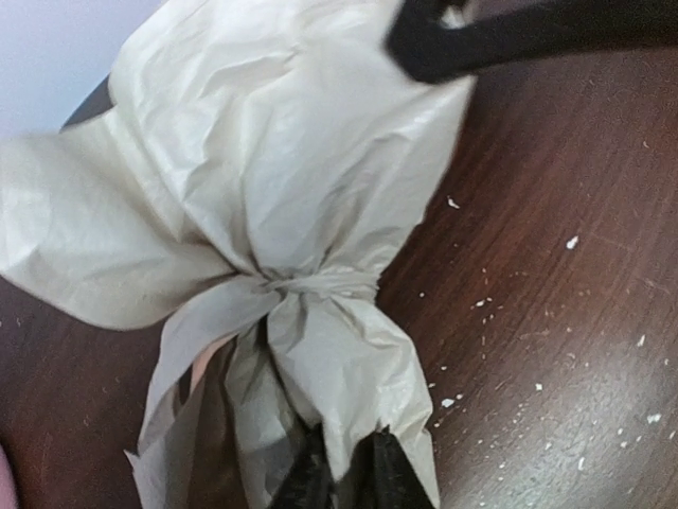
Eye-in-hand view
distance from the point at (59,205) to the bouquet near (277,191)	0.056 meters
the bouquet near (277,191) distance from viewpoint	0.089 meters
which farther the point at (500,142) vs the point at (518,382)	the point at (500,142)
measured depth of the point at (511,175)	0.181 meters
